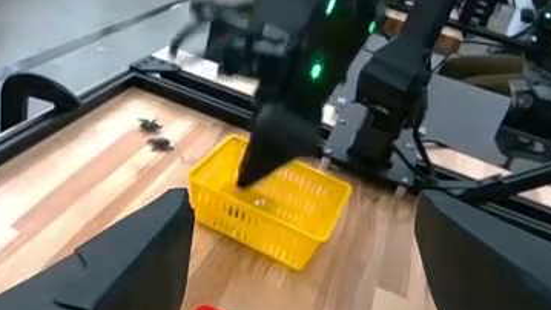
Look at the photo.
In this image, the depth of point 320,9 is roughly 38 centimetres.
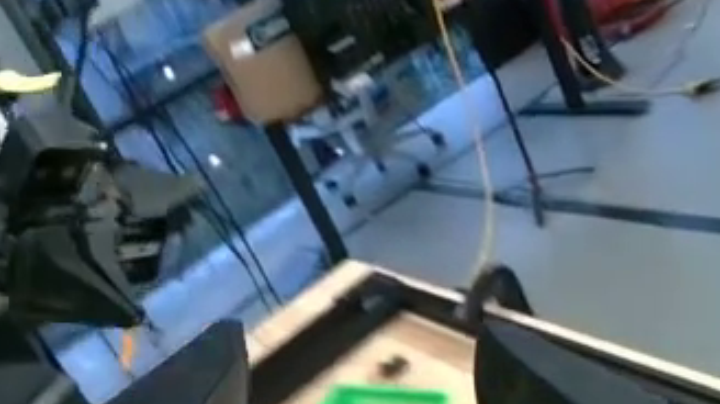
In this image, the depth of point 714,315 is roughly 185 centimetres.
